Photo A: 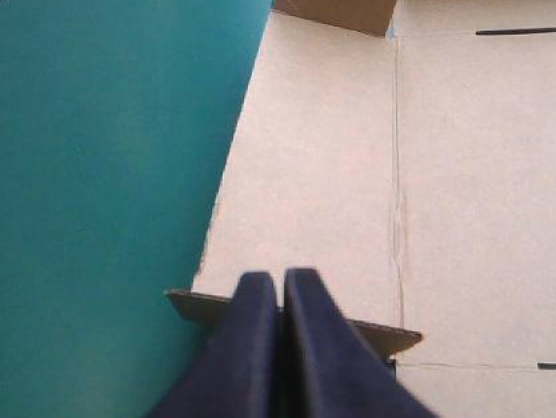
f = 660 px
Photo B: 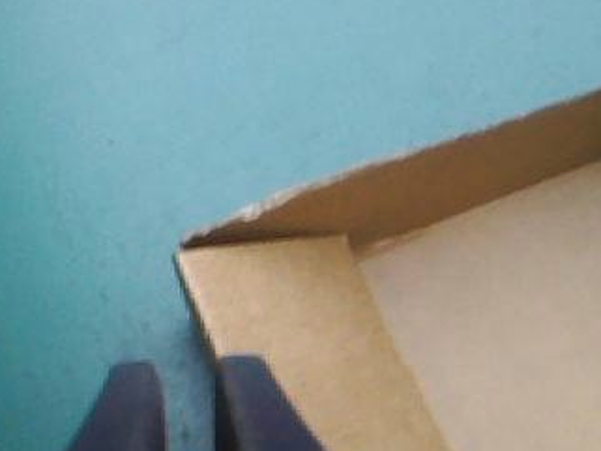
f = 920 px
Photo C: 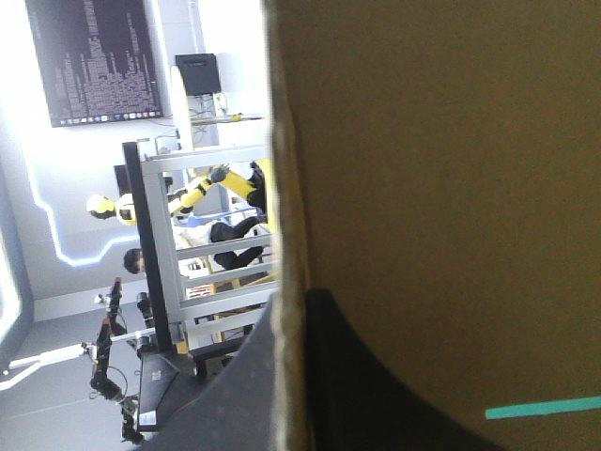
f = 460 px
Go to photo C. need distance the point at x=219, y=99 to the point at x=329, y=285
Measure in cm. 486.8 cm
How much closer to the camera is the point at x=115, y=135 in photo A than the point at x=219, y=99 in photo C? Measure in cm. 441.7 cm
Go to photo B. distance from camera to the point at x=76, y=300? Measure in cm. 38.4 cm
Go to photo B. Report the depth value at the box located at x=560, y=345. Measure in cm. 39.1 cm
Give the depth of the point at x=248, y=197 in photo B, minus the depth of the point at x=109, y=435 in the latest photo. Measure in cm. -309.3 cm
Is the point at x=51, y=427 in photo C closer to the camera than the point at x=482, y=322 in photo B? No
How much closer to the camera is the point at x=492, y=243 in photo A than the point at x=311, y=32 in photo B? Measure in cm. 13.8 cm
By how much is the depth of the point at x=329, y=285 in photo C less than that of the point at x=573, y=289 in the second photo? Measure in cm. 25.3 cm
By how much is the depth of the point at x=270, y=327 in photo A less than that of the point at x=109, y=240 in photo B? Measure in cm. 29.6 cm
